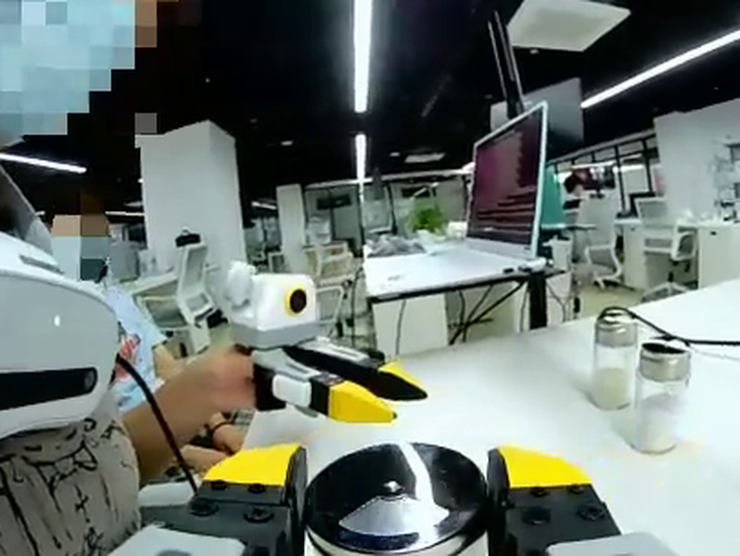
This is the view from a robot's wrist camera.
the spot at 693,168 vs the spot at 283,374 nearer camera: spot at 283,374
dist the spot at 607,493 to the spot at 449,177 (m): 4.98
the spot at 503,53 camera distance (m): 0.65
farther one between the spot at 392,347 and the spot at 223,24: spot at 223,24
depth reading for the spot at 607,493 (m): 0.21
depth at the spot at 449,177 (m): 4.88
